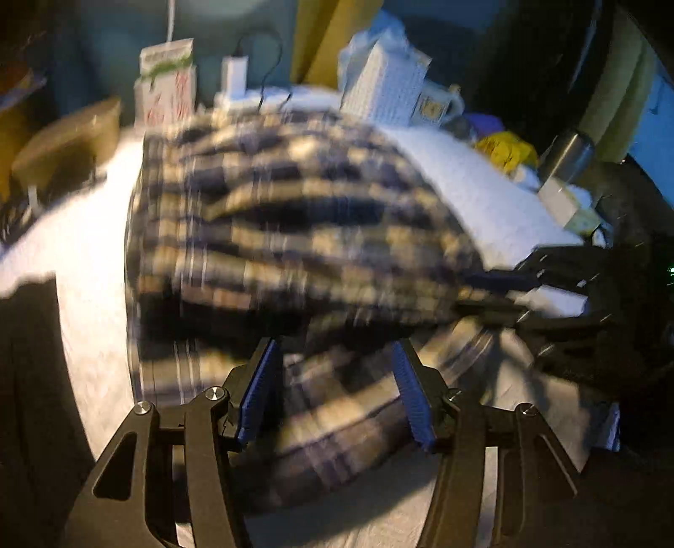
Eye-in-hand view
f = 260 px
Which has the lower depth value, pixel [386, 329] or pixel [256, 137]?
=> pixel [386, 329]
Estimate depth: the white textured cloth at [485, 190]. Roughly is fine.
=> 298 millimeters
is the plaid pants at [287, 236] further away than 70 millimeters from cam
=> yes
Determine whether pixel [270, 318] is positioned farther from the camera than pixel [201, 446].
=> yes
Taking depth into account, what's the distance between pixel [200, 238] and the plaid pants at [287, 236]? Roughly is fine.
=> 50 millimeters
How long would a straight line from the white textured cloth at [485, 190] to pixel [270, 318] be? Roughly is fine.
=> 327 millimeters
